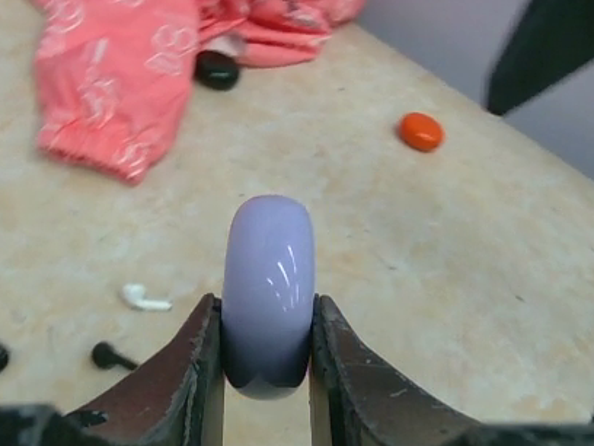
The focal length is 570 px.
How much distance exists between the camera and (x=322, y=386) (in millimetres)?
106

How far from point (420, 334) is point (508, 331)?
0.276 ft

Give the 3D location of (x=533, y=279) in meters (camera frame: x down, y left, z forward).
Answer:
(0.050, -0.209, 0.512)

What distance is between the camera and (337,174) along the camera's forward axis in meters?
0.523

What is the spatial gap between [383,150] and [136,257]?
29.4cm

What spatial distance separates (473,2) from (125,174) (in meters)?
0.528

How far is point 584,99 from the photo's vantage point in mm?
701

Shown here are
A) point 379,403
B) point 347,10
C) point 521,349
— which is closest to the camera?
point 379,403

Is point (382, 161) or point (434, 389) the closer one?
point (434, 389)

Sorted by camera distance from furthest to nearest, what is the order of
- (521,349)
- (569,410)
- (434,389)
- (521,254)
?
(521,254)
(521,349)
(569,410)
(434,389)

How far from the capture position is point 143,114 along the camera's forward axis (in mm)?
436

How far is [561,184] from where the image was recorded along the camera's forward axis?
65.1 cm

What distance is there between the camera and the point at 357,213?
49.2 cm

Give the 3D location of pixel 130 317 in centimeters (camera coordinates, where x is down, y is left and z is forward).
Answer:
(5.8, 10.3, 34.5)

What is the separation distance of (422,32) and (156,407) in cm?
78.3

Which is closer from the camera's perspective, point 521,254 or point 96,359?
point 96,359

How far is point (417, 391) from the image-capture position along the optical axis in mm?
90

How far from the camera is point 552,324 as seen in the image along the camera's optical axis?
47.7cm

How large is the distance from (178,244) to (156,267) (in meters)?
0.028

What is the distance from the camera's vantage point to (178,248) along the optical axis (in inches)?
15.62

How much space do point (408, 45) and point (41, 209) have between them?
0.584 meters

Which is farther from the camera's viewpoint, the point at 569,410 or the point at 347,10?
the point at 347,10

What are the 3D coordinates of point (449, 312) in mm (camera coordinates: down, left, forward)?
(69, -117, 444)
